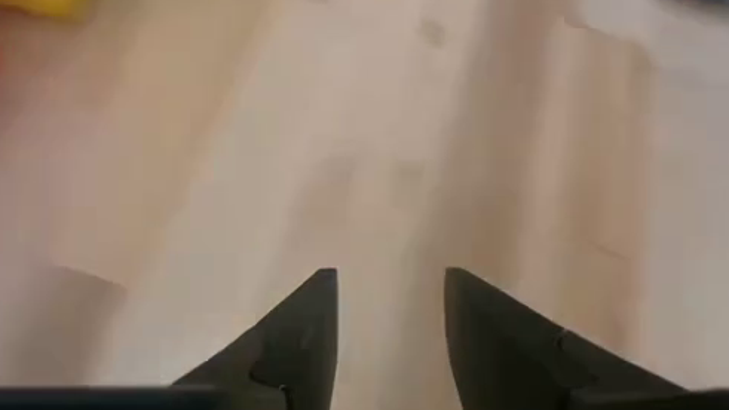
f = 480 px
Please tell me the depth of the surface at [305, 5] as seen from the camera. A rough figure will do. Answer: 22 centimeters
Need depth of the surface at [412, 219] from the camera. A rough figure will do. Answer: 18 centimeters
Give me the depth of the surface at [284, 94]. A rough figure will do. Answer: 20 centimeters
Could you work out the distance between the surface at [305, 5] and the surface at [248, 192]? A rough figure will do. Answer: 10 centimeters
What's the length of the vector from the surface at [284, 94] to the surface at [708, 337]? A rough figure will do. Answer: 19 centimeters
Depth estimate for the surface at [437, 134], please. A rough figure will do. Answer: 20 centimeters
